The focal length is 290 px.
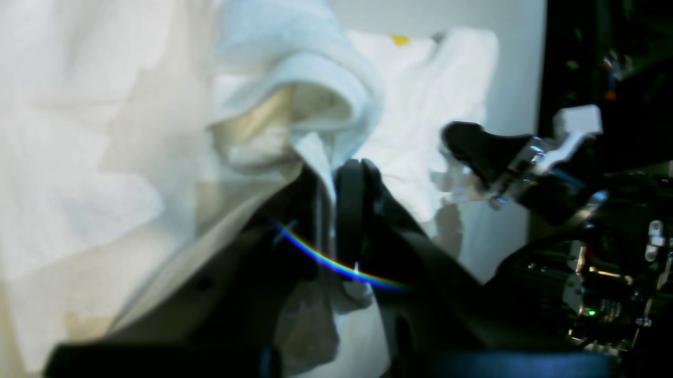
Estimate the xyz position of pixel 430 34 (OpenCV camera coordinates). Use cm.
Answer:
(8.9, -16.0, 28.8)

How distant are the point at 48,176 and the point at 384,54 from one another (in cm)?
24.1

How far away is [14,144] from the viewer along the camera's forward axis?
4.58 inches

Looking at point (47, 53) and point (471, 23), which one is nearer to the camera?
point (47, 53)

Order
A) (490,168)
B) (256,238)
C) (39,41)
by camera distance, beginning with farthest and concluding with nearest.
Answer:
1. (490,168)
2. (39,41)
3. (256,238)

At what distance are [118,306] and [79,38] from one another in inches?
5.22

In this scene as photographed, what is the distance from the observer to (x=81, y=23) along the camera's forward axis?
12.6cm

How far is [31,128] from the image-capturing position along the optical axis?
0.391 feet

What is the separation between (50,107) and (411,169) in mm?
248

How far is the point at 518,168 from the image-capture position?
261mm

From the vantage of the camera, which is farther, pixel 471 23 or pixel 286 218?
pixel 471 23

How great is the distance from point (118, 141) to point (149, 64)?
0.043 metres

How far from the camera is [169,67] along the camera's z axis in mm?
155

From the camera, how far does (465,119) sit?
0.306 meters

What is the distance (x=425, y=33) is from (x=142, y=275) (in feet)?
1.011

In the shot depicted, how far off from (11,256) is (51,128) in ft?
0.190

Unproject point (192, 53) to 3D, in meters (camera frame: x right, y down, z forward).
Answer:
(-0.082, -0.076, 0.155)

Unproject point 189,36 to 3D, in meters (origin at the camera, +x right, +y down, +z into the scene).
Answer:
(-0.084, -0.086, 0.156)

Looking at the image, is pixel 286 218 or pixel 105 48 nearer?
pixel 286 218

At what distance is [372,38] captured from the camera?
24.2cm

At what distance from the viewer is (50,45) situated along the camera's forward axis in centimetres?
11.8

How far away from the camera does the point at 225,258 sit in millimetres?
70

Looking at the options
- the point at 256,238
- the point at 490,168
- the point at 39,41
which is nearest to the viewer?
the point at 256,238
